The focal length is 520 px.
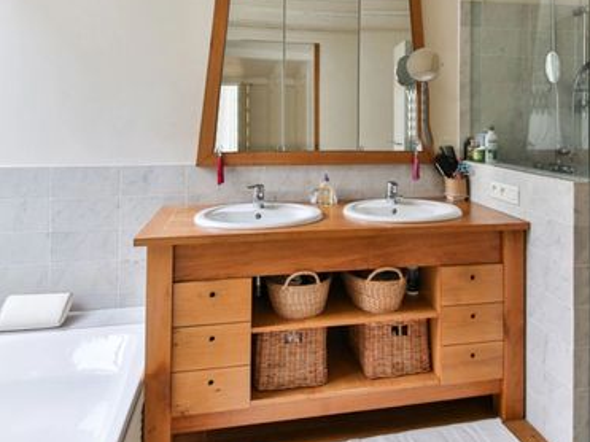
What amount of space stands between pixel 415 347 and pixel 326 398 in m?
0.40

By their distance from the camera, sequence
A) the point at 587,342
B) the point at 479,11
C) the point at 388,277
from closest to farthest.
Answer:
the point at 587,342 → the point at 388,277 → the point at 479,11

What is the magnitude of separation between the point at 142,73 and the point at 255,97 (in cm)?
49

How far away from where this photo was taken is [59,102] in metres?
2.21

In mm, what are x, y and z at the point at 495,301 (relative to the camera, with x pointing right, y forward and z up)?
(769, 1942, -308)

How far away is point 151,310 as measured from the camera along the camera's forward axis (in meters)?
1.73

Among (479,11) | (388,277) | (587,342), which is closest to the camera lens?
(587,342)

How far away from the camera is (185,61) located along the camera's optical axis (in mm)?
2259

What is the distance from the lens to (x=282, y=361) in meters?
1.90

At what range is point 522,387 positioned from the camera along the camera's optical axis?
1955 millimetres

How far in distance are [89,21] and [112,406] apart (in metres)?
1.55

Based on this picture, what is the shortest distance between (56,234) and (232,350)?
39.3 inches

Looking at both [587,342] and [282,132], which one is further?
[282,132]

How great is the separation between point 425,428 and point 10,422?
148cm

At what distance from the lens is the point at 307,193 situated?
2384 mm

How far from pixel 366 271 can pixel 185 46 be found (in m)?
1.23

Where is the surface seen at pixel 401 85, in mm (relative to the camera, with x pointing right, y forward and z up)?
(497, 2371, 631)

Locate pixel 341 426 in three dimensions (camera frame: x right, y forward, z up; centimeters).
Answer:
(18, 198, -79)

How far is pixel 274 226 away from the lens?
69.7 inches

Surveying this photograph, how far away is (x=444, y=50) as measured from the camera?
2455mm

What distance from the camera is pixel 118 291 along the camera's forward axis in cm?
231

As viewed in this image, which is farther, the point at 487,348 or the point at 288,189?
the point at 288,189
